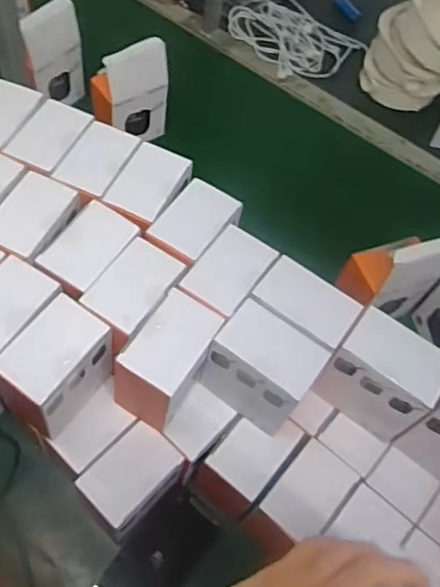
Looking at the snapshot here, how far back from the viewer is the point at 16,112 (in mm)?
664

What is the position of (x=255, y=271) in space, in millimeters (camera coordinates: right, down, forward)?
(35, -23, 606)

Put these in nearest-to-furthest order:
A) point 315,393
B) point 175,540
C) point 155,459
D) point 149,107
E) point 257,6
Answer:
point 155,459
point 315,393
point 175,540
point 149,107
point 257,6

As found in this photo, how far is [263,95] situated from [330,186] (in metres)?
0.218

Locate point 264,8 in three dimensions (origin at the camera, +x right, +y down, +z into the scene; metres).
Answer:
(0.086, -0.565, 1.176)

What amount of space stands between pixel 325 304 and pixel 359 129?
1.866 feet

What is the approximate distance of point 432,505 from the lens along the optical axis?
63.3cm

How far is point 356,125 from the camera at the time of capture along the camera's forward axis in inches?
41.97

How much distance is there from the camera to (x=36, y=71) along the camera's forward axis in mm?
866

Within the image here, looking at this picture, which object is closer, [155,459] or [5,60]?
[155,459]

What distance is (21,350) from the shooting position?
0.531 meters

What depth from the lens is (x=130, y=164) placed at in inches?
25.60

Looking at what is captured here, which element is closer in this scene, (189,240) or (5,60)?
(189,240)

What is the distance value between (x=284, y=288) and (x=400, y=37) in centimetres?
58.8

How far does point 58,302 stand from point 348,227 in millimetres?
633

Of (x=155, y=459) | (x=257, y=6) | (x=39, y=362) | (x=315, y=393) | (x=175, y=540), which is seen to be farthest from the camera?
(x=257, y=6)

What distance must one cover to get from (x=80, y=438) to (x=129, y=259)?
0.634 feet

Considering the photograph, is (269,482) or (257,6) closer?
(269,482)

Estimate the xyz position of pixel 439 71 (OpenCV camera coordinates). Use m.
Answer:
(0.337, -0.343, 0.937)

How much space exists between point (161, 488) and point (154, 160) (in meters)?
0.354

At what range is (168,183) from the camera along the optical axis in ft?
2.111

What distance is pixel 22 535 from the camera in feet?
2.157

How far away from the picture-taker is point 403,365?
58.3cm
